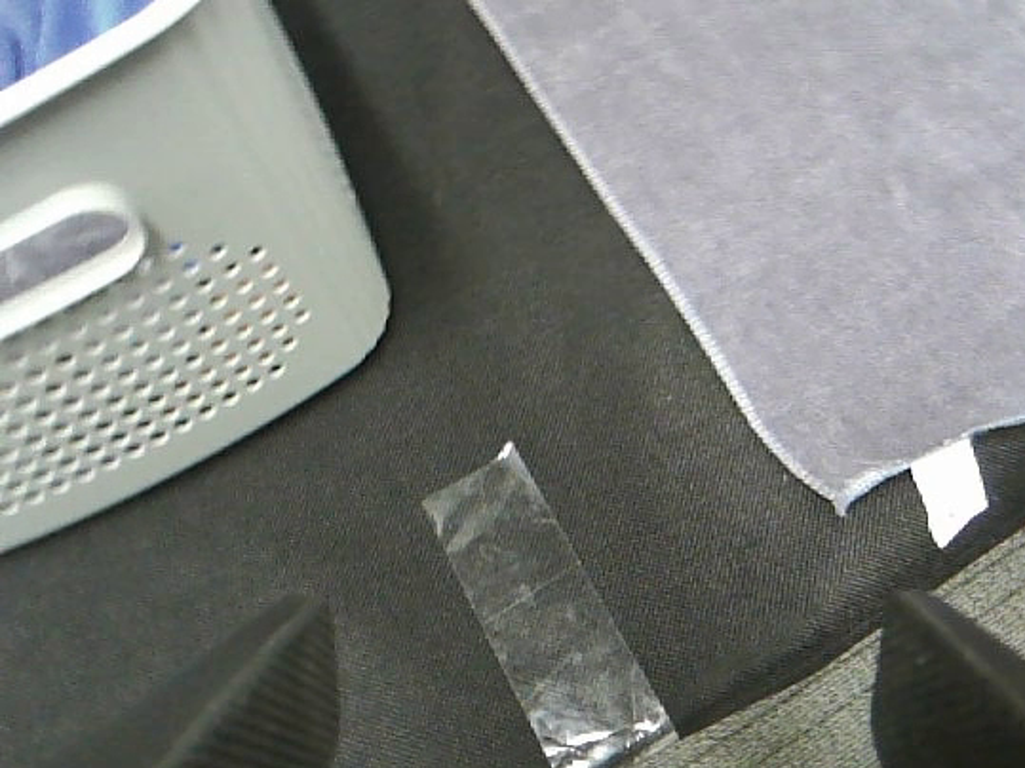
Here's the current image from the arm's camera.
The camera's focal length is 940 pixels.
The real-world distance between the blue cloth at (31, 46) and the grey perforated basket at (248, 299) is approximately 0.211 meters.
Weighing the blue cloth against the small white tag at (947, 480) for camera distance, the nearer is the small white tag.
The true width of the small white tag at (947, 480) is 0.024 meters.
